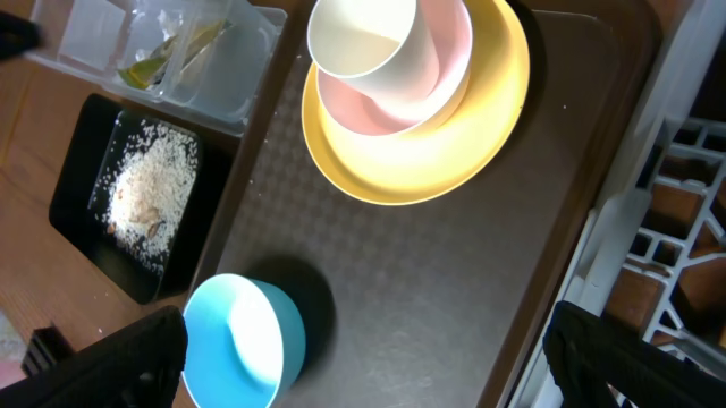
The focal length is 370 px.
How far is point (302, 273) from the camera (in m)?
0.329
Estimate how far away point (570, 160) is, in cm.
23.8
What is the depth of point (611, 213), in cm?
14.8
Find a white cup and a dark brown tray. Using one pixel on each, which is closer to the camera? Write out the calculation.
White cup: at (369, 34), depth ≈ 23.0 cm
Dark brown tray: at (442, 268), depth ≈ 27.0 cm
Depths: 23.0 < 27.0
Closer to the camera: white cup
